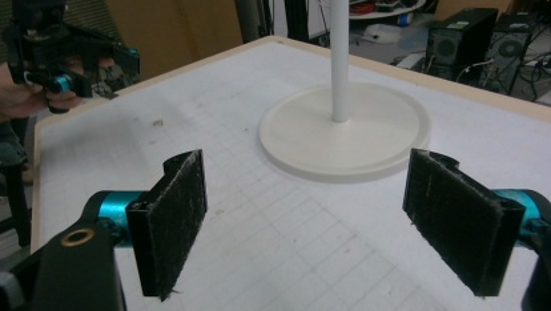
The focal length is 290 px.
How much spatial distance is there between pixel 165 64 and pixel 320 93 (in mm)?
1681

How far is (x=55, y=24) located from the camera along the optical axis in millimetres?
341

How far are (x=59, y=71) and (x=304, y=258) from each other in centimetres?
30.9

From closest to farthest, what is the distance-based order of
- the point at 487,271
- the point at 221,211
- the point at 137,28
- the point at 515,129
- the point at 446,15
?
1. the point at 487,271
2. the point at 221,211
3. the point at 515,129
4. the point at 137,28
5. the point at 446,15

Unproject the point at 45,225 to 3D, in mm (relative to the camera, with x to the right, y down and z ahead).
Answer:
(-250, 76, 312)

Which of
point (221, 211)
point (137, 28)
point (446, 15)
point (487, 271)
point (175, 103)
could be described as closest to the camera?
point (487, 271)

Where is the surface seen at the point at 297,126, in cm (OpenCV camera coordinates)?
(2.8, -3.6, 36.5)

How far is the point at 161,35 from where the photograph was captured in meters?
1.75

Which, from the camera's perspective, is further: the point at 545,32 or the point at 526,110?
the point at 545,32

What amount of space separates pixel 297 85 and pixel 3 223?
59.75 inches

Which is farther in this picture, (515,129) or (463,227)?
(515,129)

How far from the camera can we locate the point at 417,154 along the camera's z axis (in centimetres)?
9.4

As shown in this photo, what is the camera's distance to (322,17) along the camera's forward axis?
237.7 cm

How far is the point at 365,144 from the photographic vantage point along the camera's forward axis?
1.039 ft

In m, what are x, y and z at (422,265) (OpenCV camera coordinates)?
(0.109, 0.082, 0.213)

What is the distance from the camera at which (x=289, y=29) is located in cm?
148.8

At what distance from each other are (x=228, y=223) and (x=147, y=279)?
210 millimetres

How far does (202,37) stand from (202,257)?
1887 mm

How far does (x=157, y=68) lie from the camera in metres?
1.83

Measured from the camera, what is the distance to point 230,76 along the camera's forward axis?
56.1 cm

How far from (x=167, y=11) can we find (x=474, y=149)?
1846 millimetres

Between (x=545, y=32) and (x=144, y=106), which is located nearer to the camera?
(x=144, y=106)

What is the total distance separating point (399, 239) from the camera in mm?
232
